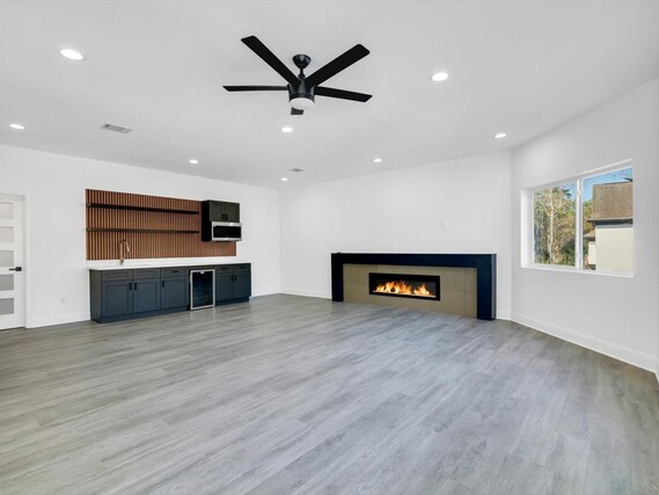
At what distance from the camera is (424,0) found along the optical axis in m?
2.12

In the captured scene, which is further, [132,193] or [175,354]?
[132,193]

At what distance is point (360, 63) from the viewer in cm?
283

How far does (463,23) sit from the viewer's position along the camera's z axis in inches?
92.1

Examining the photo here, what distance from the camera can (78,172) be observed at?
19.4 feet

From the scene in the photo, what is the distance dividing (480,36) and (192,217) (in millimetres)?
6533

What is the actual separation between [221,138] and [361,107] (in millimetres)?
2208

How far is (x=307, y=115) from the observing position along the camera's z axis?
400 cm

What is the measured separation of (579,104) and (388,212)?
380 centimetres

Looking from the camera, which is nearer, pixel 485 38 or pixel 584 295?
pixel 485 38

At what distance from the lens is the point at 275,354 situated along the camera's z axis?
3.96 meters

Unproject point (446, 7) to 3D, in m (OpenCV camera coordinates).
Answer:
(0.76, -1.55, 2.18)

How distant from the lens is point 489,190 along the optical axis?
225 inches

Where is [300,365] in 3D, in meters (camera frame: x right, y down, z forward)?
(-0.30, 1.25, 3.57)

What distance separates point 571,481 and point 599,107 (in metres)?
3.89

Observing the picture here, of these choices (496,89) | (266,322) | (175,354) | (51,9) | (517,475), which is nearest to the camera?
(517,475)

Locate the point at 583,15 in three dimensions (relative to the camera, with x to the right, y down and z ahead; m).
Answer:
(1.72, -1.57, 2.27)

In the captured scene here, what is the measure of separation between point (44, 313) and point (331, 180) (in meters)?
5.95

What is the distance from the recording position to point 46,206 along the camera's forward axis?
5.62 metres

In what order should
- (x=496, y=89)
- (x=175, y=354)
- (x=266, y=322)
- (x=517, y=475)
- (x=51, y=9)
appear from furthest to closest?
(x=266, y=322) > (x=175, y=354) > (x=496, y=89) > (x=51, y=9) > (x=517, y=475)

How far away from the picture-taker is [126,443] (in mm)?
2216

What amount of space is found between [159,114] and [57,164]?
3.12 m

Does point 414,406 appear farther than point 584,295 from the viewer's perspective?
No
